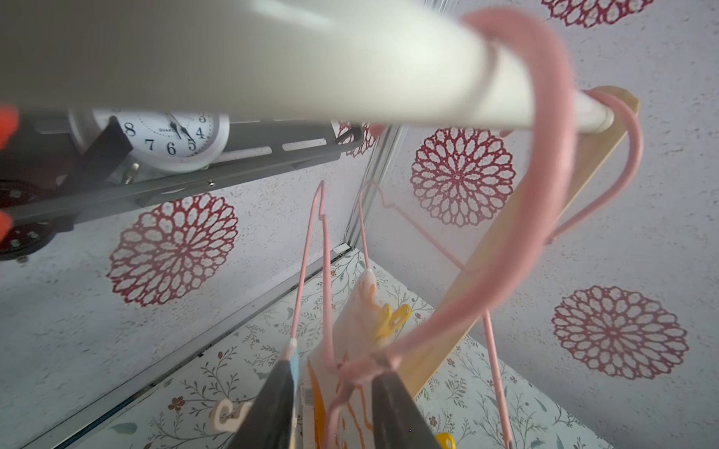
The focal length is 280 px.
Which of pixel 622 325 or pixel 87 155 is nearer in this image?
pixel 87 155

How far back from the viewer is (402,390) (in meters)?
0.080

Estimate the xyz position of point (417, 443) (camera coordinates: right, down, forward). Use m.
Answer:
(0.013, 0.047, 0.066)

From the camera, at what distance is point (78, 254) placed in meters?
0.261

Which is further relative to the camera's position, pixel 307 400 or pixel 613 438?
pixel 613 438

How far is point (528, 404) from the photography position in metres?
0.574

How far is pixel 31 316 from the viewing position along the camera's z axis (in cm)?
25.0

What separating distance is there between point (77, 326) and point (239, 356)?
0.705ft

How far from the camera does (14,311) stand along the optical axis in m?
0.235

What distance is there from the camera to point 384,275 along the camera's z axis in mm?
720

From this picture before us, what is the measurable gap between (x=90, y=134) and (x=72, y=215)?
0.043 m

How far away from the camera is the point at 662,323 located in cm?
50.2

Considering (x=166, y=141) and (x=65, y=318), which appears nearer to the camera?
(x=166, y=141)

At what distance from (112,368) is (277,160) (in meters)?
0.367

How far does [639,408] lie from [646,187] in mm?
385

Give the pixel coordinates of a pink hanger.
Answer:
(554, 150)

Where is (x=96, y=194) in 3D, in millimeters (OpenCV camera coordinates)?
(-141, -15, 137)

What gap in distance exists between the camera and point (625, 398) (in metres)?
0.562
